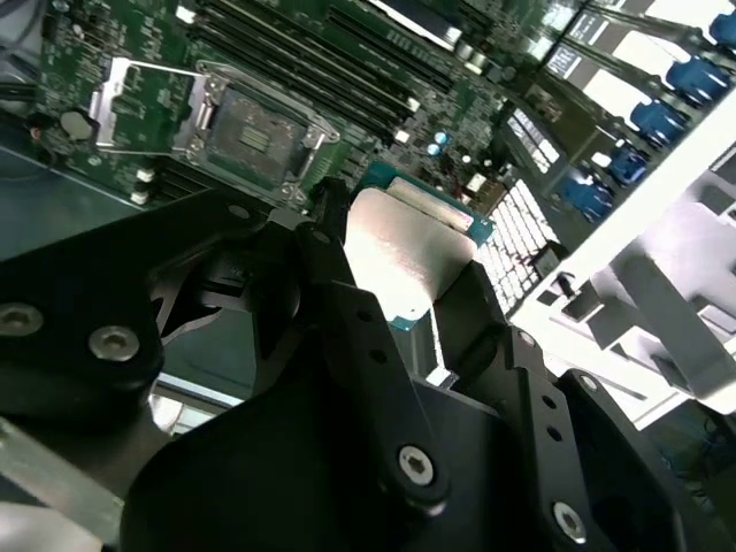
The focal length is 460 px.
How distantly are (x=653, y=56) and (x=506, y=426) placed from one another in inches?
11.71

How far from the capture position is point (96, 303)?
6.8 cm

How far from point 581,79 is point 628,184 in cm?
13.1

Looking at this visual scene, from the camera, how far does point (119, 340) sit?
0.212 feet

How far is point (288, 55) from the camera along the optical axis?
0.29 metres

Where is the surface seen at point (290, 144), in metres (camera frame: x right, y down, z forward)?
(-0.054, -0.091, 0.324)

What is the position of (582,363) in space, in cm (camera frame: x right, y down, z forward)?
(22.8, 9.7, 47.8)

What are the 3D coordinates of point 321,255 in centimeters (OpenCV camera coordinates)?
(-1.0, -0.4, 10.6)

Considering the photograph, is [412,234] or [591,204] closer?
[412,234]

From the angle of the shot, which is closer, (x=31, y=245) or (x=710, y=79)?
(x=710, y=79)

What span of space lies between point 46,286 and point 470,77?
289mm

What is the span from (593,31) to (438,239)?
0.747 feet

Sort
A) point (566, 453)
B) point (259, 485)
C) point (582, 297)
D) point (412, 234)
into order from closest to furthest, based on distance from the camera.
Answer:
point (259, 485), point (566, 453), point (412, 234), point (582, 297)

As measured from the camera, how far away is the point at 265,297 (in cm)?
11.2

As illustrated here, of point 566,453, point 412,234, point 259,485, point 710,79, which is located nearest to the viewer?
point 259,485

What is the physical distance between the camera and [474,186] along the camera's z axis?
12.81 inches

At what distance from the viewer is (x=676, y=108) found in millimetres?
192

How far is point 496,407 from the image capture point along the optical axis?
0.10 meters

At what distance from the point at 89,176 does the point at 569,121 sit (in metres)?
0.34

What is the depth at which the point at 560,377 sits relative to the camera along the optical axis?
11.7cm

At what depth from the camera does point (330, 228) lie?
127 millimetres

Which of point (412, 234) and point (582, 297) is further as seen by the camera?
point (582, 297)

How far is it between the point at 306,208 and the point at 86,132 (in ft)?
0.54
